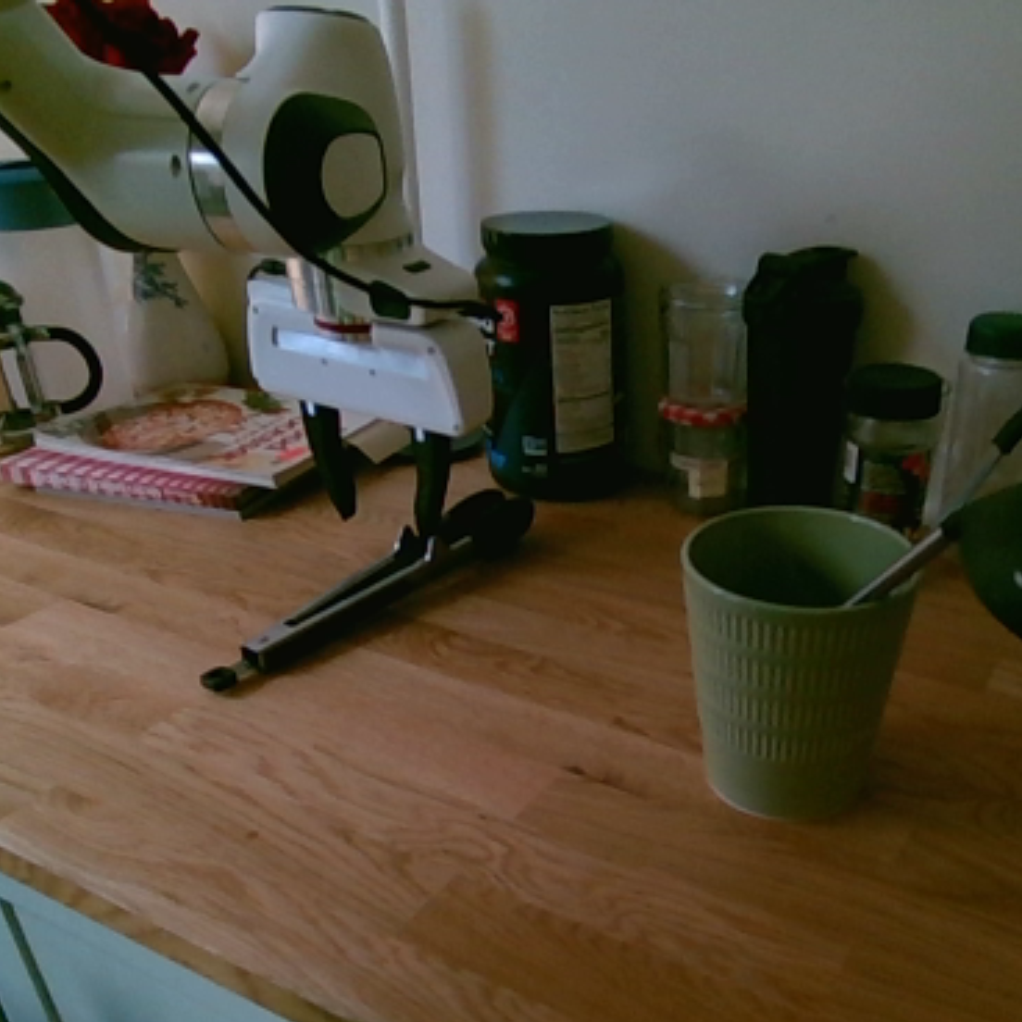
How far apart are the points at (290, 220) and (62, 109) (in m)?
0.125
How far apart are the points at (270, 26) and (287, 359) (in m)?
0.224
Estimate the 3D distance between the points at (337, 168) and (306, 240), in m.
0.043
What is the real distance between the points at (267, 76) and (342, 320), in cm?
16.4
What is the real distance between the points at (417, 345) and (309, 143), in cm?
15.2
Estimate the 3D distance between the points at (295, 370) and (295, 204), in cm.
20.8
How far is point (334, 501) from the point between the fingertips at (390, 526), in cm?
4.8
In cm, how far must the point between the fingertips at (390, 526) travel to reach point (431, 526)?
5.2
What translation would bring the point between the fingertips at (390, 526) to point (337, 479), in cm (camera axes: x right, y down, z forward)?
-3.9, -3.6, -0.8
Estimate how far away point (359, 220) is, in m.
0.644
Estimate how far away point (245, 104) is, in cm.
58.8
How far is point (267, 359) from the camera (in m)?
0.805
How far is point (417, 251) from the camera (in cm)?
74.3
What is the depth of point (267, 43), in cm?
62.4
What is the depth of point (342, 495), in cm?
85.7
